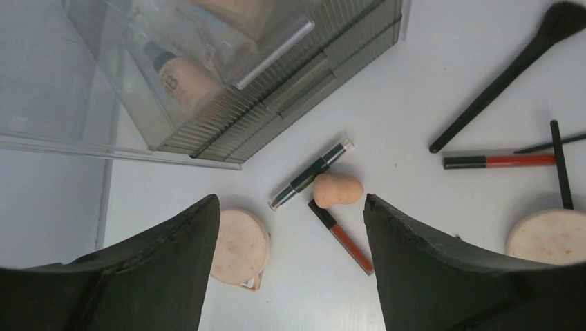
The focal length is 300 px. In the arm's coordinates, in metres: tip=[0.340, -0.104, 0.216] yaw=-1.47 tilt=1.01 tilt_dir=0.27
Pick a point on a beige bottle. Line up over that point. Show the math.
Beige bottle: pixel (186, 82)
Where the gripper would land: (335, 199)
Gap right in the picture ≈ -0.102 m
Gap up in the picture ≈ 0.094 m
Picture right, in the arm's axes = (cos(yaw), sin(yaw)) = (cos(-1.47), sin(-1.47)) = (0.101, -0.995)
Picture up, in the arm's axes = (-sin(yaw), cos(yaw)) = (0.995, 0.101)
Move = gap right * picture right + gap up * picture up = -0.102 * (0.101, -0.995) + 0.094 * (0.995, 0.101) = (0.083, 0.111) m
Target = tip + move = (0.340, -0.104) + (0.083, 0.111) = (0.423, 0.007) m
Distance to move = sqrt(0.083^2 + 0.111^2) = 0.139 m
Lined up before the move (within 0.02 m)? 0.139 >= 0.02, so no
